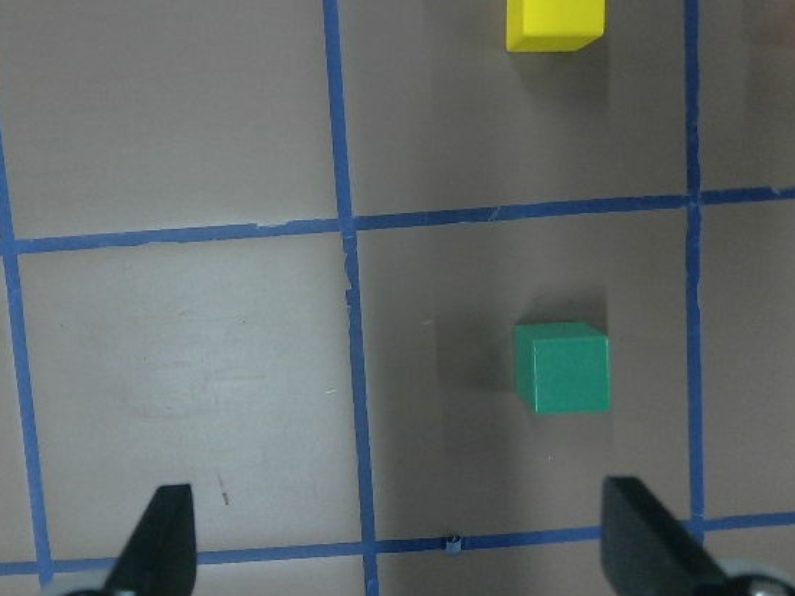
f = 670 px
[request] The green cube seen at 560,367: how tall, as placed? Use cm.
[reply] It's 5.2 cm tall.
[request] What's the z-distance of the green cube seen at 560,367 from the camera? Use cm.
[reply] Somewhere near 42.5 cm.
